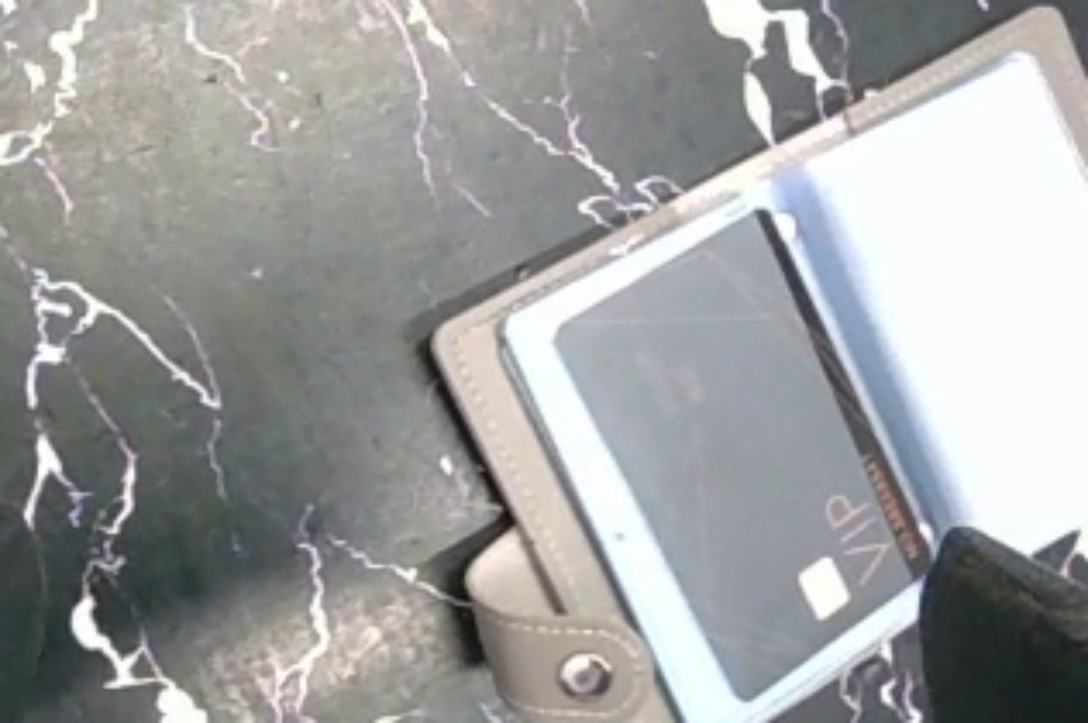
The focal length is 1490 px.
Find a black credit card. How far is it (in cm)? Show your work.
Position in the image: (697, 356)
Endpoints: (655, 269), (845, 628)
Size in the image = √((845 − 655)² + (628 − 269)²) = 406 px
Actual size ≈ 8.4 cm
Distance = focal length × actual size ÷ size in the image = 1490 × 8.4 ÷ 406 = 30.8 cm
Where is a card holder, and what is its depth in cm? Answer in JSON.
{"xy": [566, 648], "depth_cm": 28.9}
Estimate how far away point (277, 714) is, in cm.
28.8
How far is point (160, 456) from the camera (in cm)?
28.1
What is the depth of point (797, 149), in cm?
30.9
